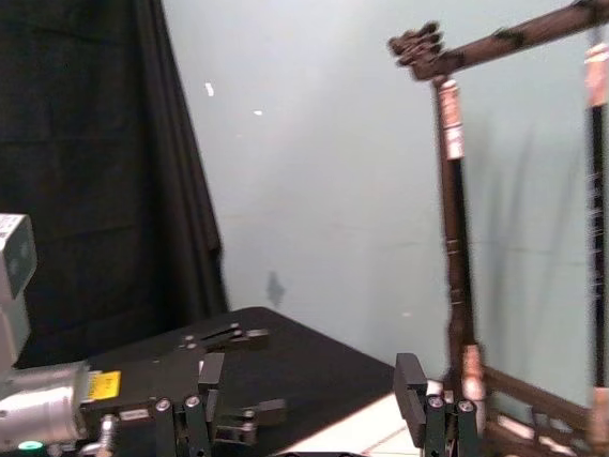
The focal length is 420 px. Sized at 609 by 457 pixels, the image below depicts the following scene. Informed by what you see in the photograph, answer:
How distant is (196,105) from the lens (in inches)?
37.06

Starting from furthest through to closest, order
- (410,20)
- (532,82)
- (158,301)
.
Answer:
1. (158,301)
2. (410,20)
3. (532,82)

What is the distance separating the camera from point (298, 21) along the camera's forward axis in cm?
59.2

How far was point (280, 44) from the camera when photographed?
635 millimetres

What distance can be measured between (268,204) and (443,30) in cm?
43.6

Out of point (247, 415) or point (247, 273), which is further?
point (247, 273)

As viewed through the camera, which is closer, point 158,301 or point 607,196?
point 607,196

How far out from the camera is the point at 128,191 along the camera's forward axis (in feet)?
2.96

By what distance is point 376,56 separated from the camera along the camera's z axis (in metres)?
0.49

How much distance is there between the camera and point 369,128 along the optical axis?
525 millimetres

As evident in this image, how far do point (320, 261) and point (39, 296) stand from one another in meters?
0.55

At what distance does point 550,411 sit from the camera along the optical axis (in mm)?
282

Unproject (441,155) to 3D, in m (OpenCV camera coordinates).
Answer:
(0.097, -0.052, 0.303)

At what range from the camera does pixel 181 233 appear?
3.034ft

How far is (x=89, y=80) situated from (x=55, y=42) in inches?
3.48

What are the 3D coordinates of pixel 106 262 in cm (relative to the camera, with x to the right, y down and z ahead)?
(-41.4, 7.2, 86.4)

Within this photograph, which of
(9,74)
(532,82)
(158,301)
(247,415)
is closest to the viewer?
(247,415)

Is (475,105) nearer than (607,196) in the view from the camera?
No

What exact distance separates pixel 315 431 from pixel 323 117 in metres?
0.40

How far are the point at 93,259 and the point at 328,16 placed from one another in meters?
0.65

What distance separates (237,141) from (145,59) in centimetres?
31.5

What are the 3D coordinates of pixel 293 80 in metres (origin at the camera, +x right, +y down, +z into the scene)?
(-0.016, -0.220, 0.629)

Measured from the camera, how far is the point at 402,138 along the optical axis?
1.590 ft
